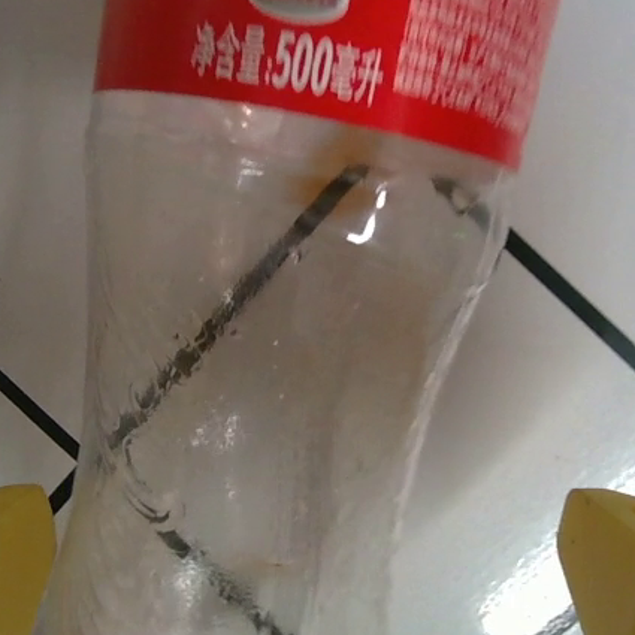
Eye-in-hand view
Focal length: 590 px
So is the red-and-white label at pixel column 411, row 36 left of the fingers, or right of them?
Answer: right
